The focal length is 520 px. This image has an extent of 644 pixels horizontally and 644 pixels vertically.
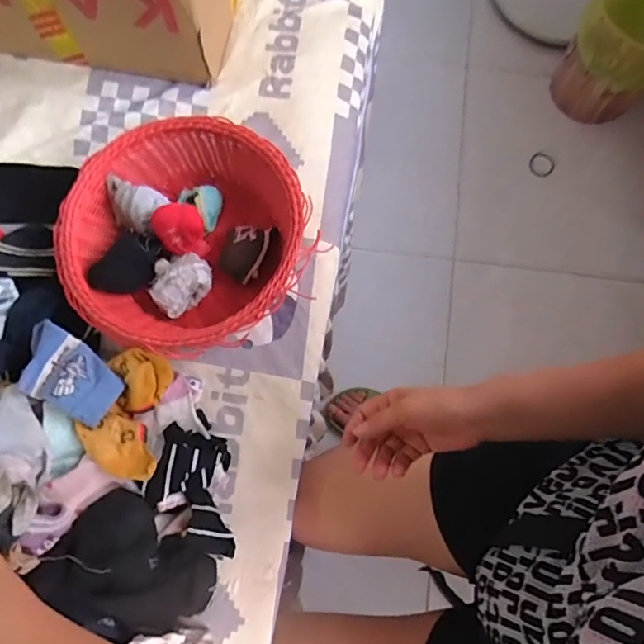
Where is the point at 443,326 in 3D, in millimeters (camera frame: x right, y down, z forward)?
(258, 11, 1126)

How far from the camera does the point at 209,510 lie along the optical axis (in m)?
0.554

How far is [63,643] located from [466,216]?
3.524 feet

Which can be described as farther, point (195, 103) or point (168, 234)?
point (195, 103)

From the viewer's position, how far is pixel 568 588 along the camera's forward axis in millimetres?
355

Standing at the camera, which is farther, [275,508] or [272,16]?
[272,16]

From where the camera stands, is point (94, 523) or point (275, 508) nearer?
point (94, 523)

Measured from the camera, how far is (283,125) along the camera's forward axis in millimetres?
706

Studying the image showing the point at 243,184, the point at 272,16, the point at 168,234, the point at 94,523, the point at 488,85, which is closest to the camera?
the point at 94,523

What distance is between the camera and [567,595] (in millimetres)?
354

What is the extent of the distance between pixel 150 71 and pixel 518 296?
888 mm

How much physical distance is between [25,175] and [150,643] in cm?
60.1

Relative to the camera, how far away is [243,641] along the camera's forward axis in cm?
56.6

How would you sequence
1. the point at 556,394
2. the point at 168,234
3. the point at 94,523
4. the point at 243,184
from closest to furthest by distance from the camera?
the point at 556,394
the point at 94,523
the point at 168,234
the point at 243,184

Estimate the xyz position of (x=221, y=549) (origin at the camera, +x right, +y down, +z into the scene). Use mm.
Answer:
(-110, 248, 552)

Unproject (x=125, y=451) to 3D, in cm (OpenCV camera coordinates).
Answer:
(-20.5, 13.4, 52.5)

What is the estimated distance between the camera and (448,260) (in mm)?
1140

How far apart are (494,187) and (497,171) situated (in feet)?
0.136

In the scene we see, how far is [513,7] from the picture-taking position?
134.7cm

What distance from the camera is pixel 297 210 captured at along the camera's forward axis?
586 millimetres

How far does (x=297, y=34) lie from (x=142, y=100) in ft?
0.774

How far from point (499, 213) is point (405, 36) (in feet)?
1.967

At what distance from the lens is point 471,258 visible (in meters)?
1.152
